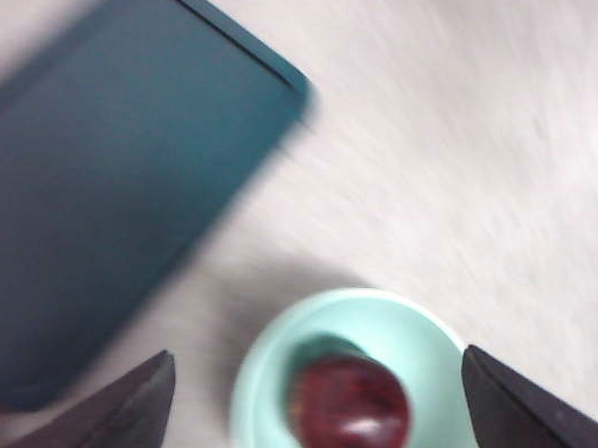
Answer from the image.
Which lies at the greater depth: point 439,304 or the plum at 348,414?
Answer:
Point 439,304.
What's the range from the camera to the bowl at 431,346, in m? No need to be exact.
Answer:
0.26 meters.
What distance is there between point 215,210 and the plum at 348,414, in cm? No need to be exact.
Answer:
14 centimeters.
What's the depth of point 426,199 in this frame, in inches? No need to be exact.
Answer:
13 inches.
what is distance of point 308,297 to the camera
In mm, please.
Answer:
303 millimeters.
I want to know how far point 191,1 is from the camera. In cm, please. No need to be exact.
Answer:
35 centimeters.
